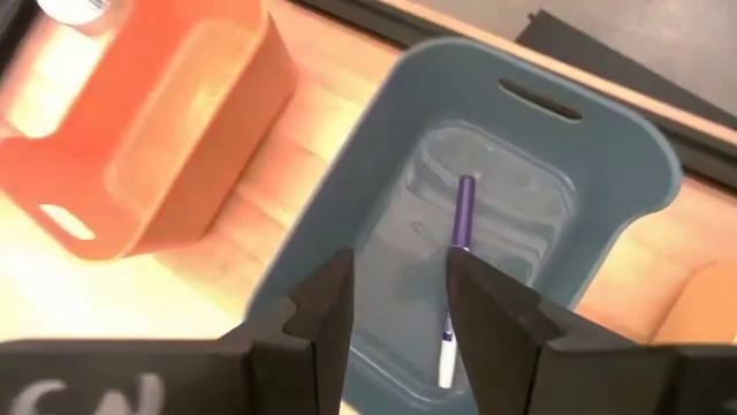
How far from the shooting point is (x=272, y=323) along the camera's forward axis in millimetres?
62

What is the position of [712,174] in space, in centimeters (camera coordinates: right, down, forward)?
(20.3, -1.9, 21.7)

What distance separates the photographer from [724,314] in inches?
7.07

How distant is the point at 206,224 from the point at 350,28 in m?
0.19

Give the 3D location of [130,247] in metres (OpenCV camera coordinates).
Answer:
(-0.141, 0.024, 0.221)

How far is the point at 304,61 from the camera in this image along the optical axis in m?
0.30

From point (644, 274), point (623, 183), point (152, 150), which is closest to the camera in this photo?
point (623, 183)

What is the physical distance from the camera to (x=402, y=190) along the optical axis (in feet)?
0.86

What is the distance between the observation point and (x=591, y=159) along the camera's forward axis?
0.21 meters

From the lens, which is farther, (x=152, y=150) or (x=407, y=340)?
(x=152, y=150)

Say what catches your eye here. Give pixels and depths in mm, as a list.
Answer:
- purple-and-white marker (463, 219): 247 mm

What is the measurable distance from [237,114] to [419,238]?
14.6 cm

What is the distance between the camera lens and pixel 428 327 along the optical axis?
0.815 feet

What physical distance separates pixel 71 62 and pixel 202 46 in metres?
0.15

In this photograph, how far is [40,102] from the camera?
362 mm

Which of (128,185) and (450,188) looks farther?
(128,185)

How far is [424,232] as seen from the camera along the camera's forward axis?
257 millimetres

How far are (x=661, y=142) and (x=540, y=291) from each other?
10.7cm
